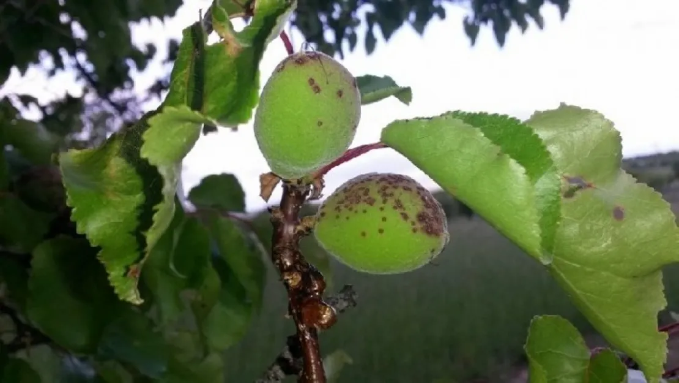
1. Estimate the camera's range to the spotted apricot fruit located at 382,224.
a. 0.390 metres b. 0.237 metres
b
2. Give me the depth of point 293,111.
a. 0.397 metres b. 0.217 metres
b
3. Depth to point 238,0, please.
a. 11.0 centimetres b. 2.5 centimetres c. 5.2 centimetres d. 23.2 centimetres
d
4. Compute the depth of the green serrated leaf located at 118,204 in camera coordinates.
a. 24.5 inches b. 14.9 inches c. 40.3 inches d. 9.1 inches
d
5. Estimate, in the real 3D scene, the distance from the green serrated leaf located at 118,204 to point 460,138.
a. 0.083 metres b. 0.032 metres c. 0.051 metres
a
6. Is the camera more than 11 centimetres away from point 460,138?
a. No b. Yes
b
